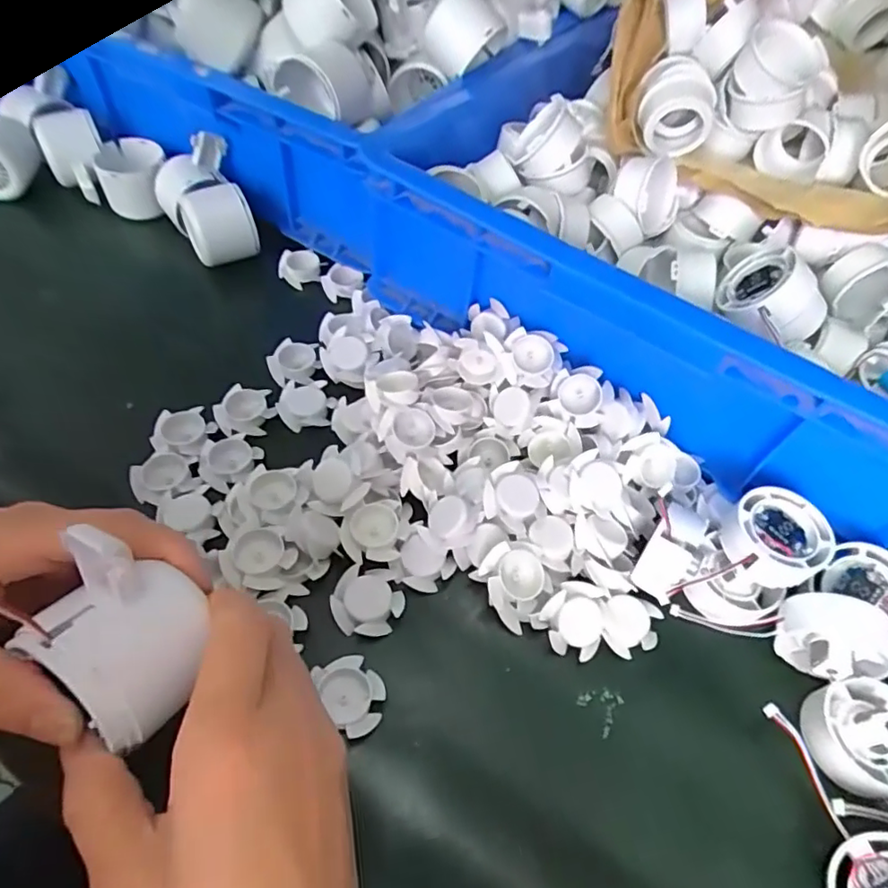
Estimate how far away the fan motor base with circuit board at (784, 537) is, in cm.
34.0
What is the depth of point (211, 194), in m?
0.454
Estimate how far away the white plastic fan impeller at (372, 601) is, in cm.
33.4
